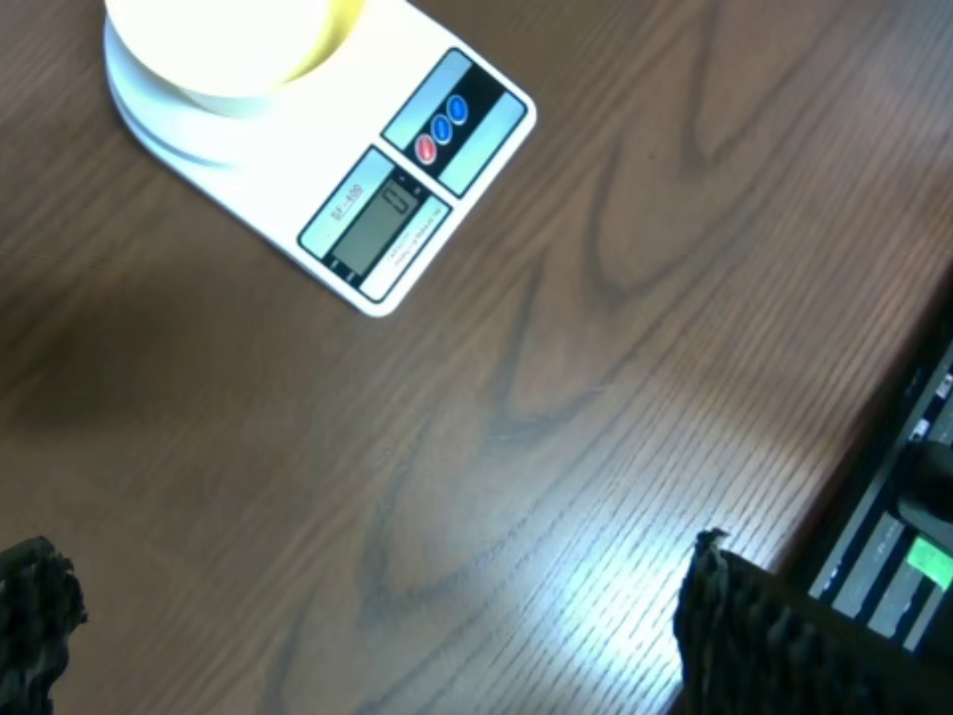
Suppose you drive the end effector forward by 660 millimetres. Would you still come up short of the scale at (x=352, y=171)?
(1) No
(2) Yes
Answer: 1
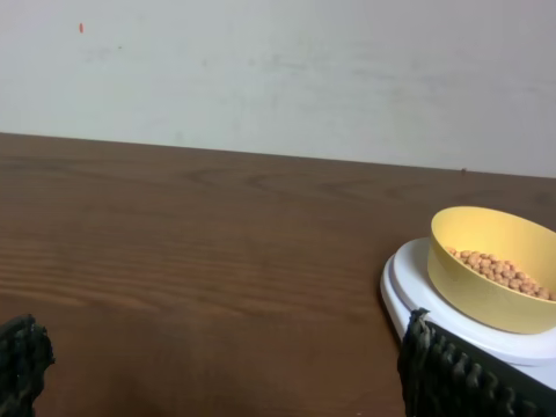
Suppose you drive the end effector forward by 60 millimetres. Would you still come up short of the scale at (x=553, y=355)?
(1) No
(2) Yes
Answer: 2
